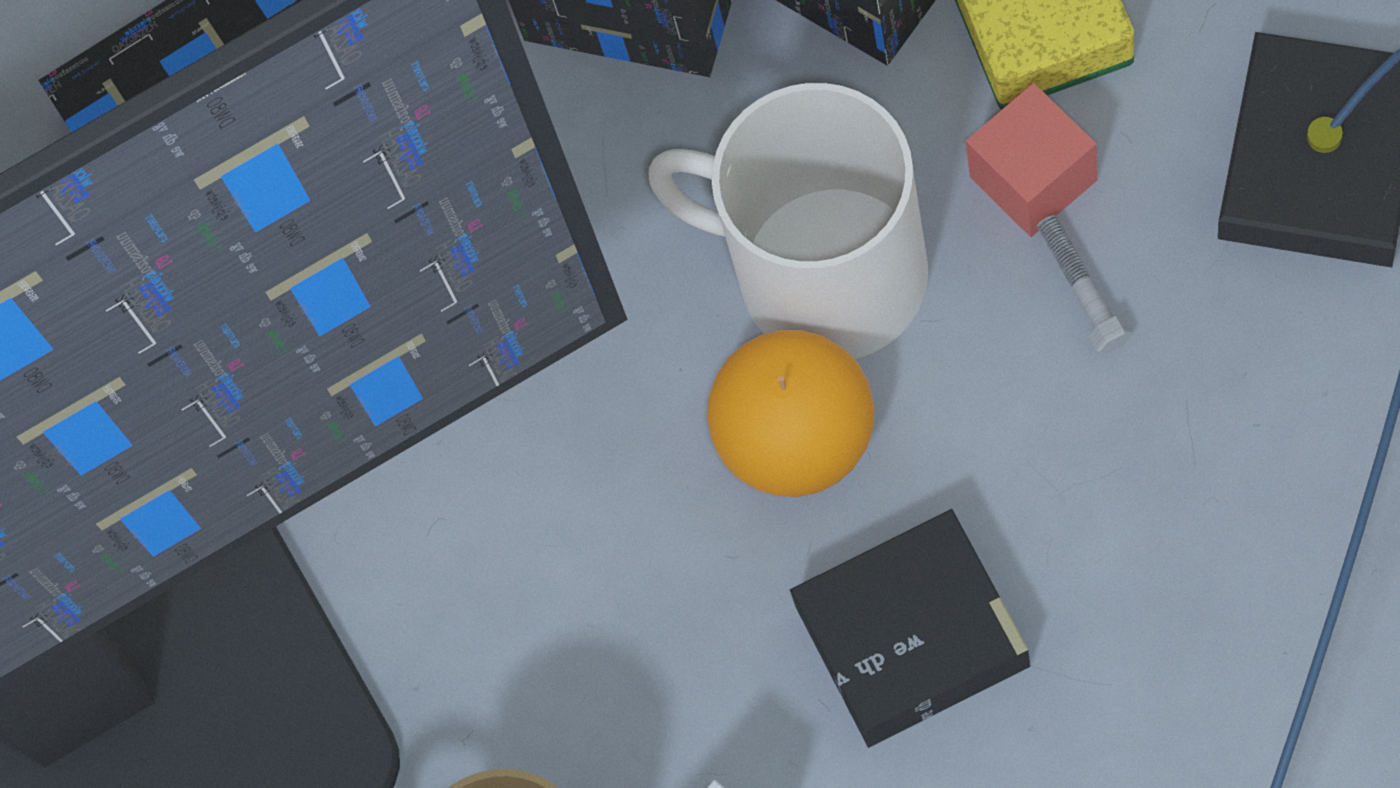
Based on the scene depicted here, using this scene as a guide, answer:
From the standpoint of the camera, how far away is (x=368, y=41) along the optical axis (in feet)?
3.73

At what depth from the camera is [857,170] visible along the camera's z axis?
1.56 meters

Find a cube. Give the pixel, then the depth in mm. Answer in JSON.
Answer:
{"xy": [1032, 159], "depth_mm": 1545}

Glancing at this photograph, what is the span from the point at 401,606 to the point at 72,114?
0.28 meters

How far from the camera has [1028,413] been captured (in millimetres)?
1548

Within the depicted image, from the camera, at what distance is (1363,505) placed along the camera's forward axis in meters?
1.36

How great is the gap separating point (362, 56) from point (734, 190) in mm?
401

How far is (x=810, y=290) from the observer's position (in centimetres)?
148.7

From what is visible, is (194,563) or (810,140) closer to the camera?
(194,563)

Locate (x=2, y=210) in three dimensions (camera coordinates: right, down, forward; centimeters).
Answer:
(-21.7, -5.7, 110.6)

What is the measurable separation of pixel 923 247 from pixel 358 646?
0.30m

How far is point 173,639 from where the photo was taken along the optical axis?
1549 mm

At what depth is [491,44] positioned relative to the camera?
3.876ft

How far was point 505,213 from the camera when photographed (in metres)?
1.29

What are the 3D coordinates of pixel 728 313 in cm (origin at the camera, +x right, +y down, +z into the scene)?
(1.3, -3.6, 158.1)

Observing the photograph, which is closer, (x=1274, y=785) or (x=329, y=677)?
(x=1274, y=785)

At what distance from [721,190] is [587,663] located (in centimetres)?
21.4

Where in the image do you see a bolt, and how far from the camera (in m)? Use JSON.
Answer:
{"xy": [1085, 289], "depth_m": 1.551}
